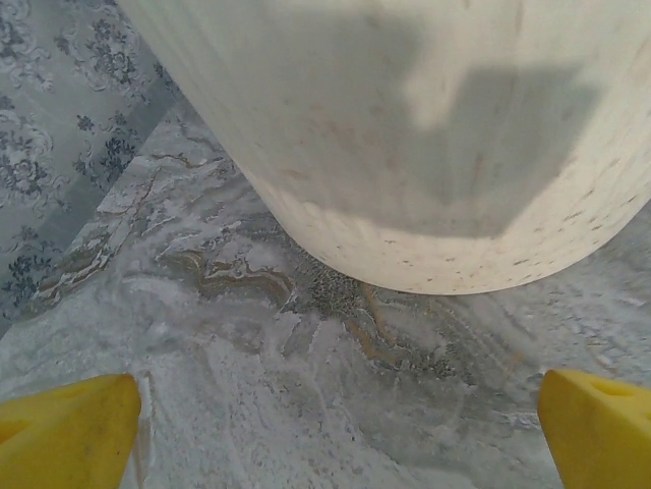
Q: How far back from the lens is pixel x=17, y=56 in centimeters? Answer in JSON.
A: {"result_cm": 25.5}
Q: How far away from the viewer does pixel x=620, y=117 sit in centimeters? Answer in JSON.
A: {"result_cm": 8.7}
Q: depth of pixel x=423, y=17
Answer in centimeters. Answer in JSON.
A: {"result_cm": 6.7}
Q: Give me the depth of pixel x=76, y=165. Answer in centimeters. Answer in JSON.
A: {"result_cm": 30.3}
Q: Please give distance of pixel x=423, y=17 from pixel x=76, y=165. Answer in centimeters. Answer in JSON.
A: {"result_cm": 31.7}
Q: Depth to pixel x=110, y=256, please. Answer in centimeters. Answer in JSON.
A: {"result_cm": 24.2}
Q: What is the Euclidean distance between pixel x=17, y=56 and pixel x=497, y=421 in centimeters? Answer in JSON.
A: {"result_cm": 34.3}
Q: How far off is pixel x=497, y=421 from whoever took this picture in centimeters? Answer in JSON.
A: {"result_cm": 15.4}
